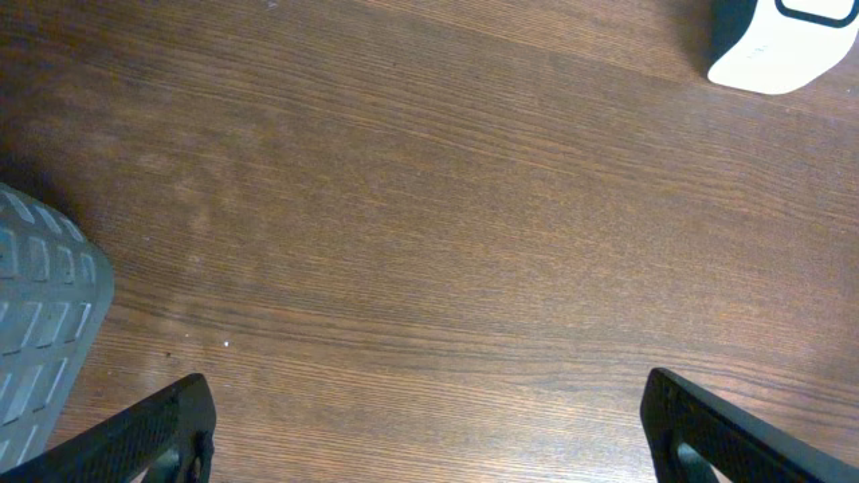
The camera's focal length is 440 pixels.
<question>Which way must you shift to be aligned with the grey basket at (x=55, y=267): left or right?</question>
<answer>left</answer>
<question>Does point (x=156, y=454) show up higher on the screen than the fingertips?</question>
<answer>no</answer>
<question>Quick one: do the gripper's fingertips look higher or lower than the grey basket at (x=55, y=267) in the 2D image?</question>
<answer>lower</answer>
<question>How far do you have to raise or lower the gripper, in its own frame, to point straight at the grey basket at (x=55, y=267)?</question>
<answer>down 1.2 inches</answer>
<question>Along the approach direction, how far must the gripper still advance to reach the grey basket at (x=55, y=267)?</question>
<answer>4.4 inches</answer>
